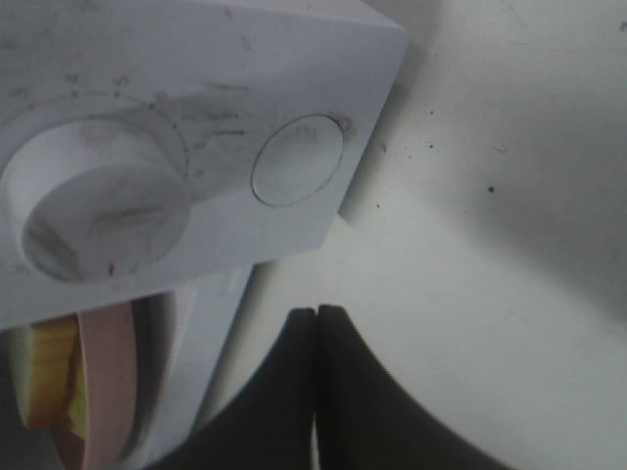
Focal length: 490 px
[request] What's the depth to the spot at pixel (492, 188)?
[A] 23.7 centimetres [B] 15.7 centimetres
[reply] [B]
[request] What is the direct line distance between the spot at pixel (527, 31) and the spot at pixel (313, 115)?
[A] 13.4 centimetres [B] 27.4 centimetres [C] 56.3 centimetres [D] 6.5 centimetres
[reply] [D]
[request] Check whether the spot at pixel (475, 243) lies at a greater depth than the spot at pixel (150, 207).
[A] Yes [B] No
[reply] [A]
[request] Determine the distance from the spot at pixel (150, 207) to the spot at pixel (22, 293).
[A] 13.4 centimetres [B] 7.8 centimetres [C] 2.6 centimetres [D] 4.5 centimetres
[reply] [D]
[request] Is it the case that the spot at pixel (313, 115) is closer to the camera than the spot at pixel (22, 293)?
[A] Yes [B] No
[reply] [B]
